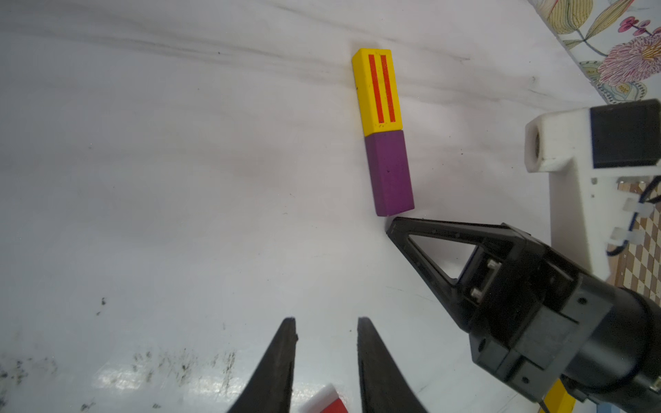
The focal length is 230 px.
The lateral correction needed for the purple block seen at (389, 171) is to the right.
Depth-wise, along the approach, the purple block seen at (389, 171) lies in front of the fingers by 10.4cm.
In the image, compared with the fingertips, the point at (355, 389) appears lower.
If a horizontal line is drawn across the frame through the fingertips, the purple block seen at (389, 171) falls above it.
